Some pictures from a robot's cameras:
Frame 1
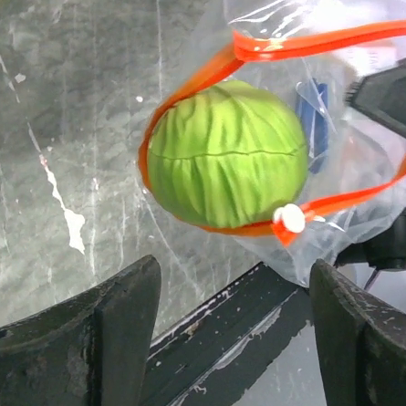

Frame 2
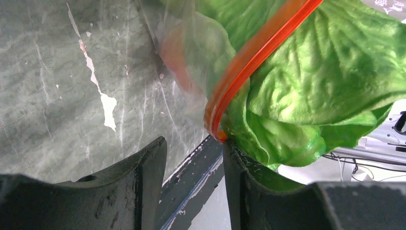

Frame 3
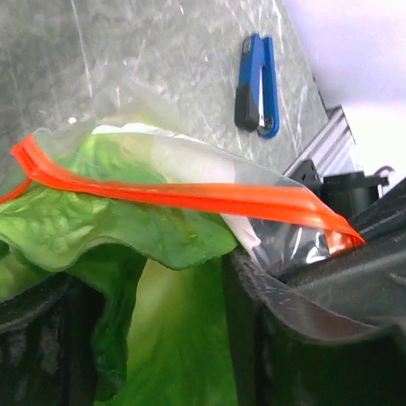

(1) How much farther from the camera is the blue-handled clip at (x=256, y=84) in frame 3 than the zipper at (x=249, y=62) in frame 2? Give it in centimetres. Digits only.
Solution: 40.3
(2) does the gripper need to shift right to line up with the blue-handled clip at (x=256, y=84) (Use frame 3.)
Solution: Yes.
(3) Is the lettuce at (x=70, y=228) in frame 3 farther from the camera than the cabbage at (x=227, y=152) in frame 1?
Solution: No.
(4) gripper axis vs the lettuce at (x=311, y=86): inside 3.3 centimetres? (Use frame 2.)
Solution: No.
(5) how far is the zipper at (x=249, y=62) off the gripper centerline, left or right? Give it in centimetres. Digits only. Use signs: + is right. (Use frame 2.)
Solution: +3.1
